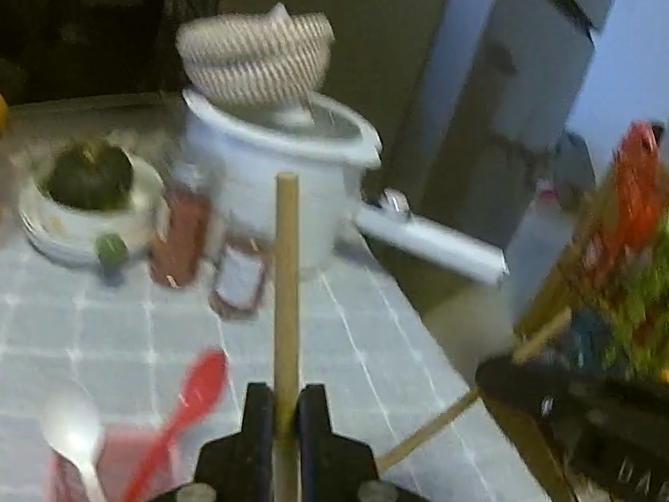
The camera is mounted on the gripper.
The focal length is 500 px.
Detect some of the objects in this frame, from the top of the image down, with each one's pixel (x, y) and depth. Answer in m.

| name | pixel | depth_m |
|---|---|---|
| woven basket | [237, 61] | 0.476 |
| white electric cooking pot | [330, 148] | 0.496 |
| dark green pumpkin | [87, 176] | 0.492 |
| glass jar | [184, 215] | 0.482 |
| white bowl | [75, 230] | 0.474 |
| glass jar | [244, 257] | 0.473 |

